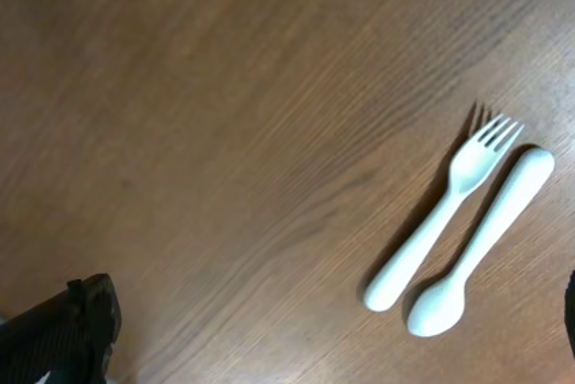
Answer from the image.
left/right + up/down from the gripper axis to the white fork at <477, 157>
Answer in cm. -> right 8.9 cm and down 5.2 cm
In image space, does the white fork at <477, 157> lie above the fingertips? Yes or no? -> yes
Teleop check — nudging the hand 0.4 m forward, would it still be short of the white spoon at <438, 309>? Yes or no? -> no
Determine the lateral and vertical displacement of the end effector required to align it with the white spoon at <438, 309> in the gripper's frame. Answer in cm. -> right 7.4 cm and down 16.3 cm
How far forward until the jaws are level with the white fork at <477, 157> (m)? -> 0.169 m
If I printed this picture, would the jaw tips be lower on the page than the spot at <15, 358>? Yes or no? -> no
